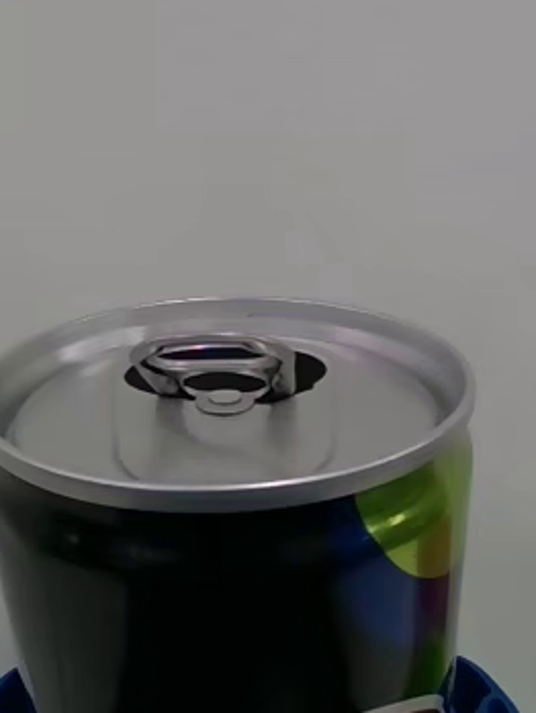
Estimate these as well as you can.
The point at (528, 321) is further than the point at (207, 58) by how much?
0.039 m

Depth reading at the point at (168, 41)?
0.172 m

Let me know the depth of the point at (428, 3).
0.183 m

